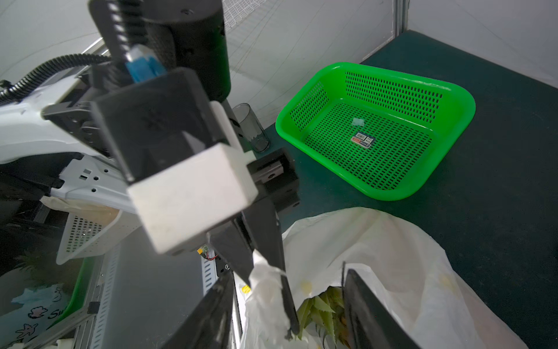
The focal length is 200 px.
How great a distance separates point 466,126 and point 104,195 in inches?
23.82

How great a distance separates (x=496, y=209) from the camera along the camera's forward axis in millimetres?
339

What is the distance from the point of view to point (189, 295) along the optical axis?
0.494 meters

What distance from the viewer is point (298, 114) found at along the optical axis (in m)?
0.574

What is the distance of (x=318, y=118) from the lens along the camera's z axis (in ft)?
2.018

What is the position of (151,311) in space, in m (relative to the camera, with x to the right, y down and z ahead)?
(-0.354, 0.345, 0.514)

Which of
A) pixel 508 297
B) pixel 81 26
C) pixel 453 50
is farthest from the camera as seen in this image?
pixel 453 50

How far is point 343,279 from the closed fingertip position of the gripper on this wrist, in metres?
0.109

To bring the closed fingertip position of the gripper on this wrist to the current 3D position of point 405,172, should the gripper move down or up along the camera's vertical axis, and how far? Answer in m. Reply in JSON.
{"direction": "up", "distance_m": 0.046}

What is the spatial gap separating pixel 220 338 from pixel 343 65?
2.026ft

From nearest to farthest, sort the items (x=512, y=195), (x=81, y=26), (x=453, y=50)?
(x=512, y=195), (x=81, y=26), (x=453, y=50)

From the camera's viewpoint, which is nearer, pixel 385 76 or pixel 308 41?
pixel 385 76

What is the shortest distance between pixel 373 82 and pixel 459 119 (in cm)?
21.3

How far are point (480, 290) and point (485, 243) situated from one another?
0.235 feet

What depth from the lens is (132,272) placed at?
0.612m

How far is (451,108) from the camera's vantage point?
1.279ft

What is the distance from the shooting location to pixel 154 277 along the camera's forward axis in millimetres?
567

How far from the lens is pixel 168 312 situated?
0.493 m

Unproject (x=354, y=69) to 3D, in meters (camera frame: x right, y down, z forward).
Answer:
(0.184, -0.254, 0.530)

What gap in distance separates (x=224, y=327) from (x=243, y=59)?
62.6 cm

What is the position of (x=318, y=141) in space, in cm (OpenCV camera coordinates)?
(9.4, -7.9, 57.3)

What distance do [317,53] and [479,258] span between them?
628mm

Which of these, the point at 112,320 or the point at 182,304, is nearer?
the point at 182,304

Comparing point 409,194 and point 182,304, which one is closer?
point 409,194

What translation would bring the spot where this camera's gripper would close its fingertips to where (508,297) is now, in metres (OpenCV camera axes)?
(0.323, 0.123, 0.189)

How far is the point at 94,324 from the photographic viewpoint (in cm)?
56.9

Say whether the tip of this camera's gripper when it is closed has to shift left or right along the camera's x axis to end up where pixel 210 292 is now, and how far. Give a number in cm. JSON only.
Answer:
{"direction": "left", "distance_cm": 3.1}
